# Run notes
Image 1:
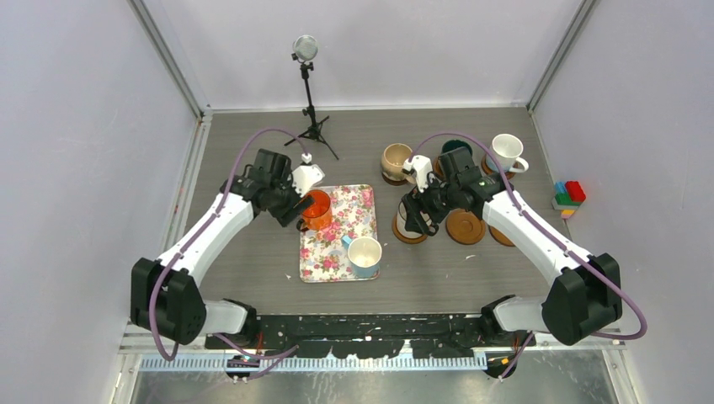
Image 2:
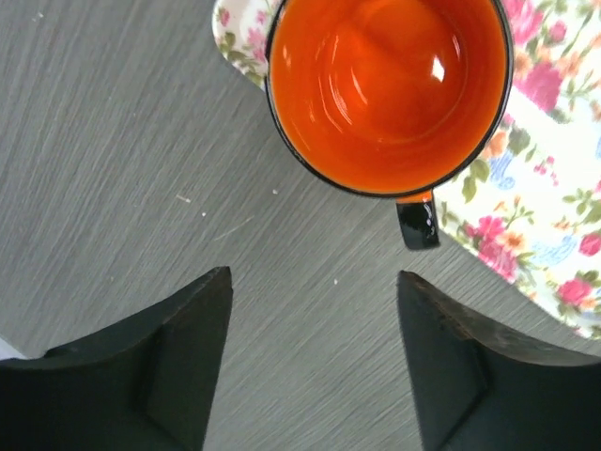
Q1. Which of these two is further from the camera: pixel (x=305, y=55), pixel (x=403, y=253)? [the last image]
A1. Farther: pixel (x=403, y=253)

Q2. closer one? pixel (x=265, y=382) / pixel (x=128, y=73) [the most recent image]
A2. I'd say pixel (x=128, y=73).

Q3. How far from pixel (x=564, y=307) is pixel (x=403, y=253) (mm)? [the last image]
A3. About 99 millimeters, straight-line.

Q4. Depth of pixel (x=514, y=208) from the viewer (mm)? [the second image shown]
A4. Depth: 226 millimeters.

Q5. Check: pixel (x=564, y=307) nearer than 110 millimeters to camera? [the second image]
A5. No

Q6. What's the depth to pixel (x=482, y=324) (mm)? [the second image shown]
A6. Pixel (x=482, y=324) sits about 91 millimeters away.

